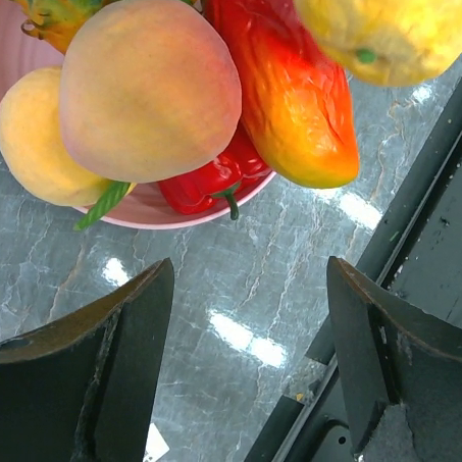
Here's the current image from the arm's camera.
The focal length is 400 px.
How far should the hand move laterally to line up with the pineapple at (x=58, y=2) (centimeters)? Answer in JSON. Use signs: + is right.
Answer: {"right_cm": -8.4}
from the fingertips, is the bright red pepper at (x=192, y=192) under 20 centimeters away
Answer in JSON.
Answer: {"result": true}
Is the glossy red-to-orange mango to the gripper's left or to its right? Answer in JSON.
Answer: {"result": "right"}
